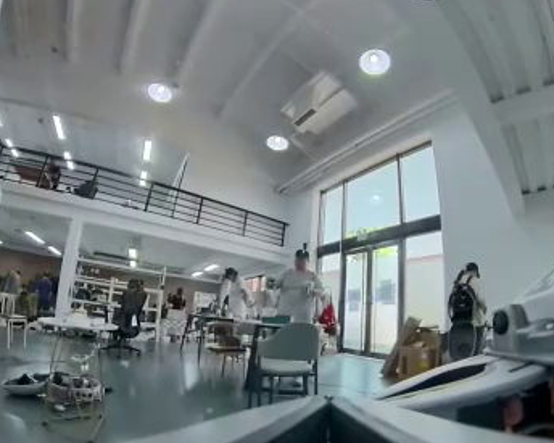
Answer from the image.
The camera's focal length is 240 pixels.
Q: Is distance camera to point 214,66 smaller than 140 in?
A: No.
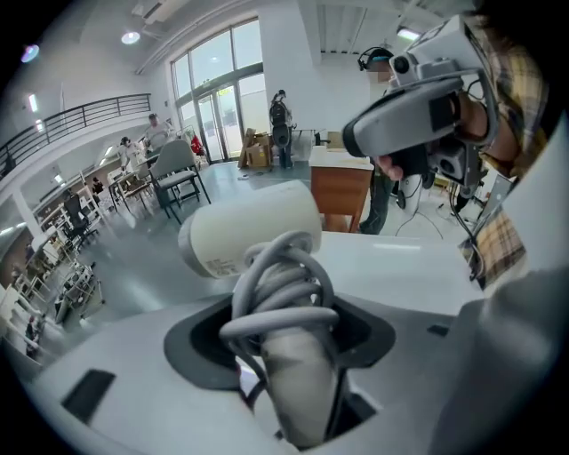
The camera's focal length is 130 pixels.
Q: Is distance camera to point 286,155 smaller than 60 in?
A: No.
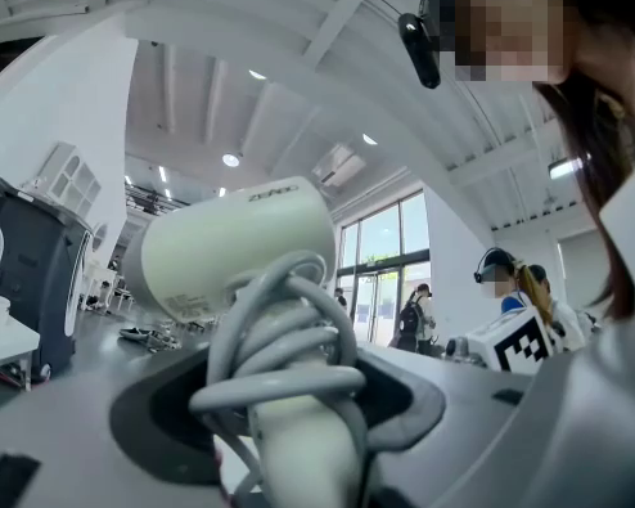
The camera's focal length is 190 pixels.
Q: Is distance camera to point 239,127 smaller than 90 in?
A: No.
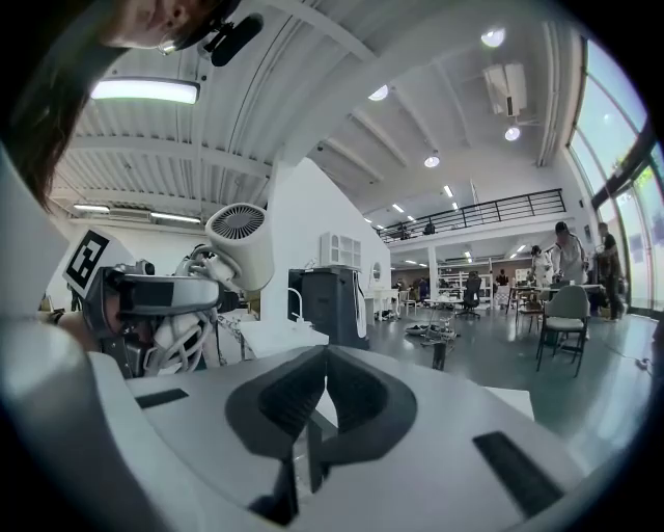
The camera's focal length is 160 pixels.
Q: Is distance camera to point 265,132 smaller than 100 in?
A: Yes.
